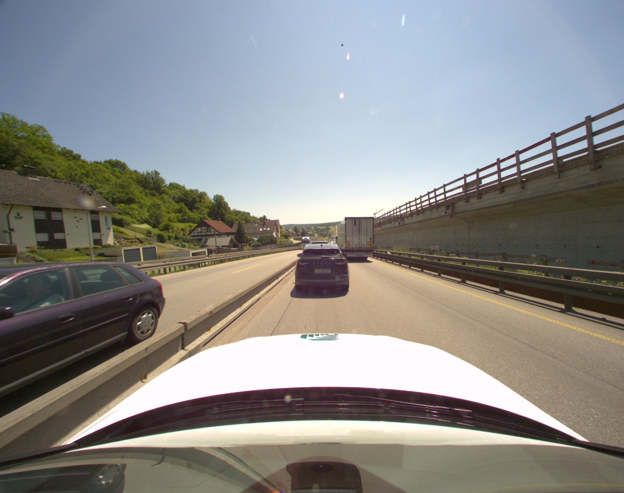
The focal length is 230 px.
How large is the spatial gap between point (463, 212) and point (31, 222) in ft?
152

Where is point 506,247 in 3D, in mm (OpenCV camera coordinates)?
(10405, 132, 12759)

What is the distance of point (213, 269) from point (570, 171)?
60.5ft

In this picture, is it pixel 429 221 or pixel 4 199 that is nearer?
pixel 429 221

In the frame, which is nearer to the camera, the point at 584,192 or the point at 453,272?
the point at 584,192

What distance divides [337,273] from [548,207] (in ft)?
32.7

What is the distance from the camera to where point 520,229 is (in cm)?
1184

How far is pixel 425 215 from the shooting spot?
20187mm

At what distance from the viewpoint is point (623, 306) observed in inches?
198

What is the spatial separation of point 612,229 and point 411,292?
7571mm

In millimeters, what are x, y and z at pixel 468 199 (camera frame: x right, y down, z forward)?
(9232, -2733, 14189)

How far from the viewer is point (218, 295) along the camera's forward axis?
751cm

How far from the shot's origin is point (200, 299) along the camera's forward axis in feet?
23.0

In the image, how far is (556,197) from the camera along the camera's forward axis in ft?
29.7

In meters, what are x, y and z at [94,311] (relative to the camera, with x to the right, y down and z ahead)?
(-2.91, 0.85, 3.06)

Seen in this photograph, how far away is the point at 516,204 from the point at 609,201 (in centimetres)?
304

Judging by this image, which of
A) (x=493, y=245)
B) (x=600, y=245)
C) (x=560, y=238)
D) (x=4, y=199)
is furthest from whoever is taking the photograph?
(x=4, y=199)

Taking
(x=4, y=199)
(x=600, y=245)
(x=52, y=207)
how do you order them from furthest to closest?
(x=52, y=207) → (x=4, y=199) → (x=600, y=245)

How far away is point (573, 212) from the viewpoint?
9.30 m

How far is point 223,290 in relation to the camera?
335 inches

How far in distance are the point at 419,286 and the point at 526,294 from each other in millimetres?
3139

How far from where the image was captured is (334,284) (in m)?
7.18

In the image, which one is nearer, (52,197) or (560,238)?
(560,238)
